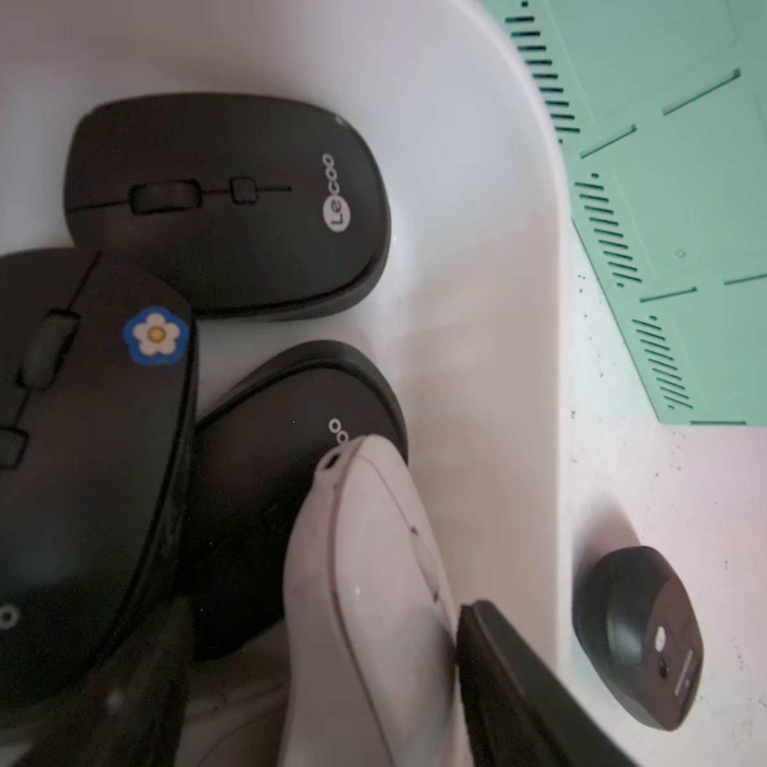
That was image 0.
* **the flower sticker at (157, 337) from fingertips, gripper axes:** Left by 0.038 m / up by 0.056 m / forward by 0.022 m
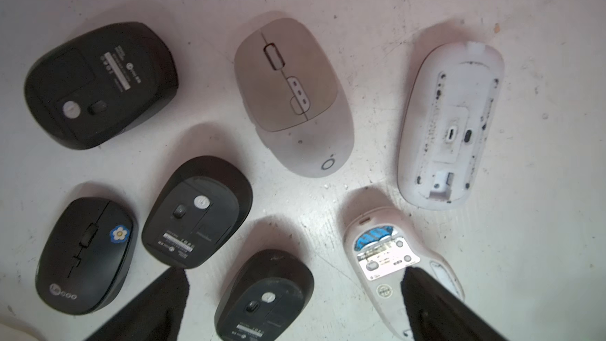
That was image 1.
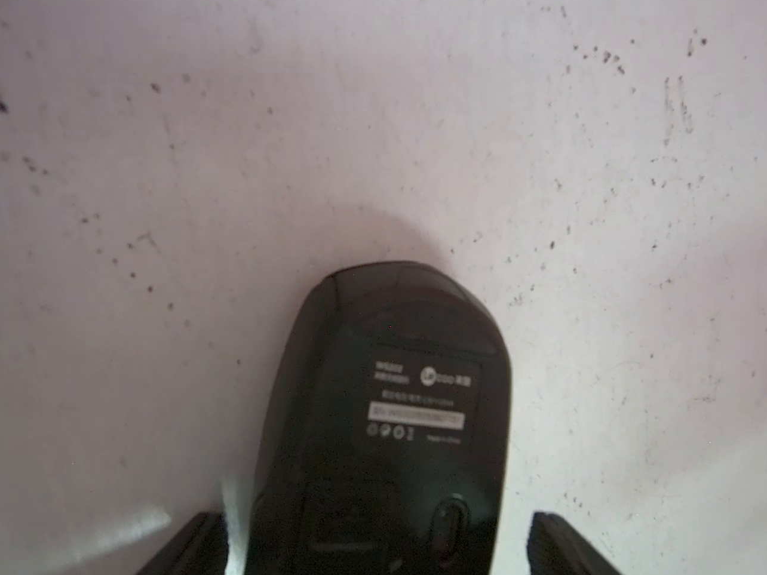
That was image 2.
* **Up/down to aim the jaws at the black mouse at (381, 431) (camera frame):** Up
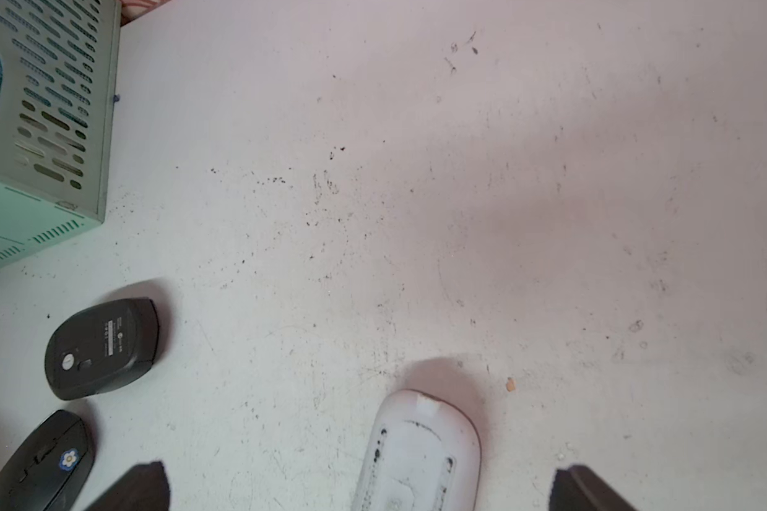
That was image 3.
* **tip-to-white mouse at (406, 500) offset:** Right by 0.017 m / down by 0.093 m / forward by 0.062 m
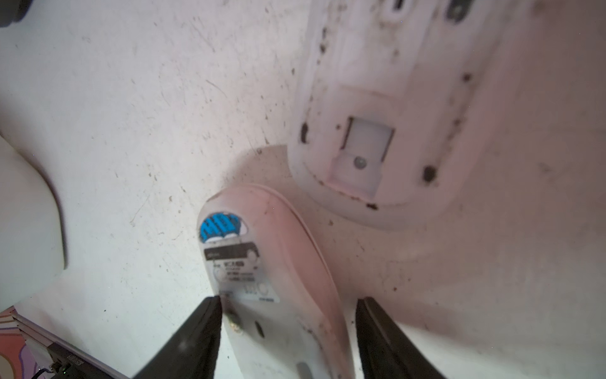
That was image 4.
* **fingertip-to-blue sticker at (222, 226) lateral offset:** Left by 0.029 m
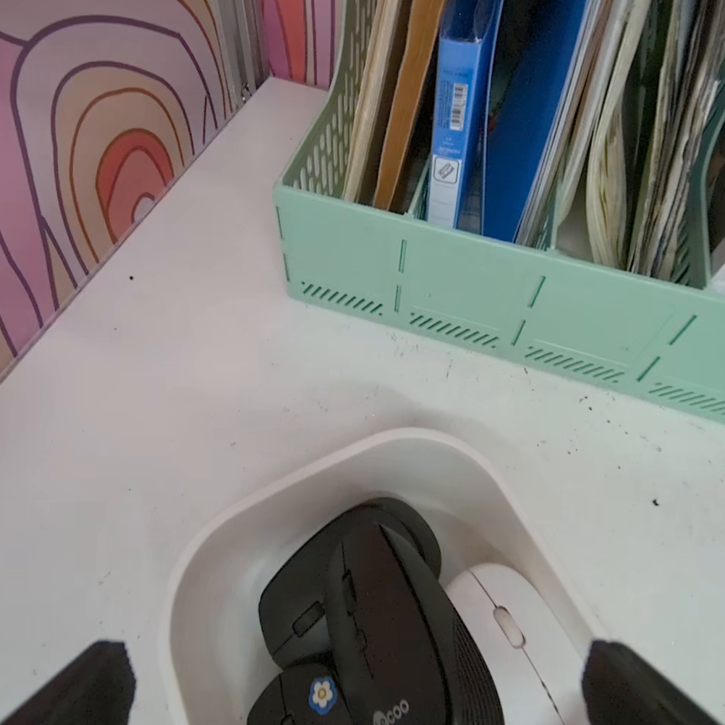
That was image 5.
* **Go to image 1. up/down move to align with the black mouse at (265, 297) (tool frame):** Down by 0.085 m
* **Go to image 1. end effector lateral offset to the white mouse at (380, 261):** Right by 0.067 m
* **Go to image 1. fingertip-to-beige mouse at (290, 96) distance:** 0.101 m
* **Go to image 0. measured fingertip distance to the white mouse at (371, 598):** 0.023 m
